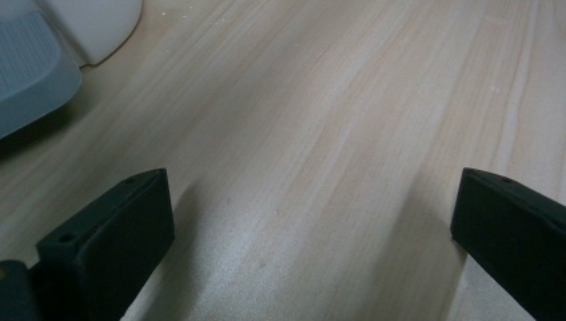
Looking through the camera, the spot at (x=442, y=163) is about 4.3 inches away.
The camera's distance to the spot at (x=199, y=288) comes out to 3.5 inches.
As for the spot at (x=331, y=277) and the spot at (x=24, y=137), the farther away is the spot at (x=24, y=137).
